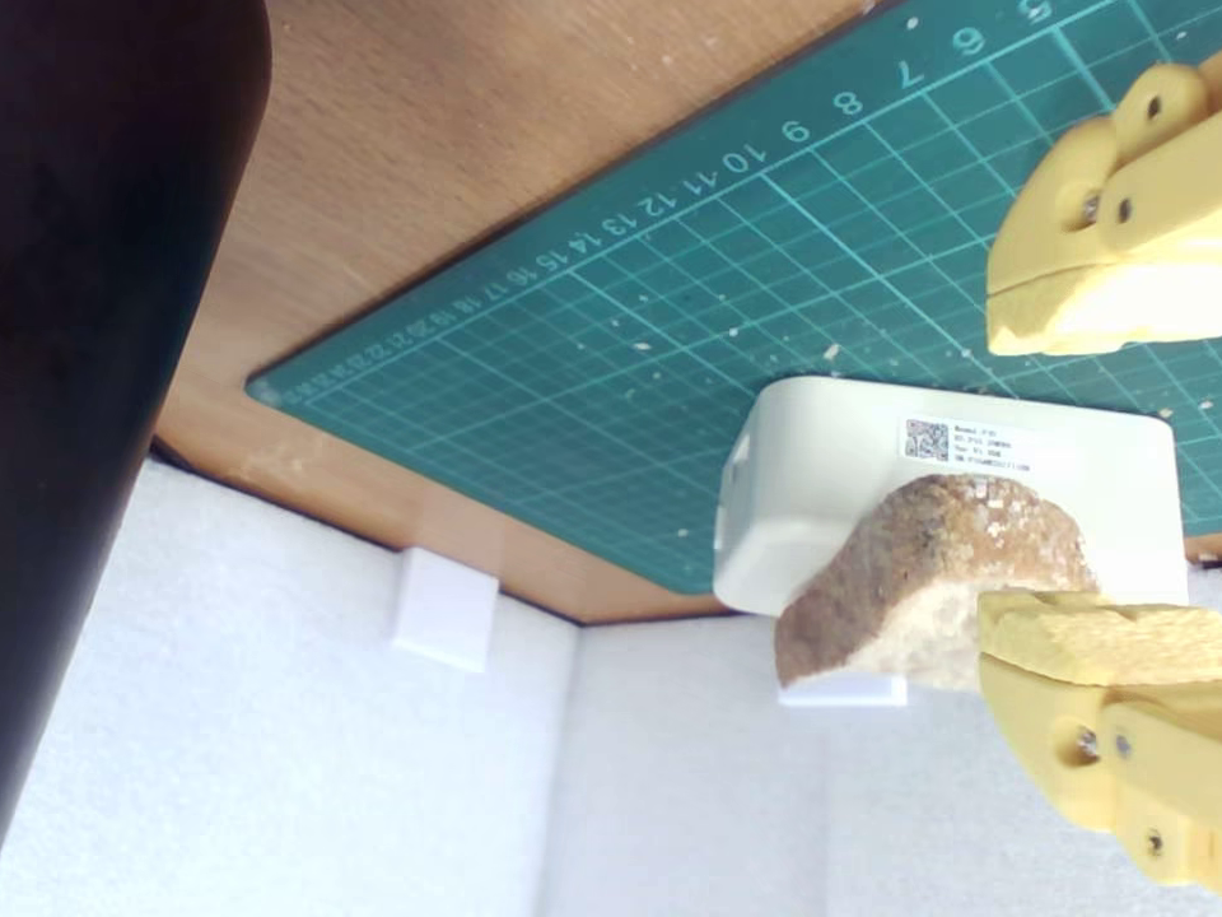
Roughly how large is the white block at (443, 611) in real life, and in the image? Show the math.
True size ≈ 6.6 cm
Endpoints: (435, 659), (452, 561)
Size in pixels = √((452 − 435)² + (659 − 561)²) = 99 px
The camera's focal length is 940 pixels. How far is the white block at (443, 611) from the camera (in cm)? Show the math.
Depth = focal length × true size ÷ size in pixels = 940 × 6.6 ÷ 99 = 62.7 cm
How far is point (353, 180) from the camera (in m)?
0.294
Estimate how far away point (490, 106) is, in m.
0.254
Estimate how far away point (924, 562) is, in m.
0.260
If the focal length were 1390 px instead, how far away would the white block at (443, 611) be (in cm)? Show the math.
Depth = focal length × true size ÷ size in pixels = 1390 × 6.6 ÷ 99 = 92.7 cm
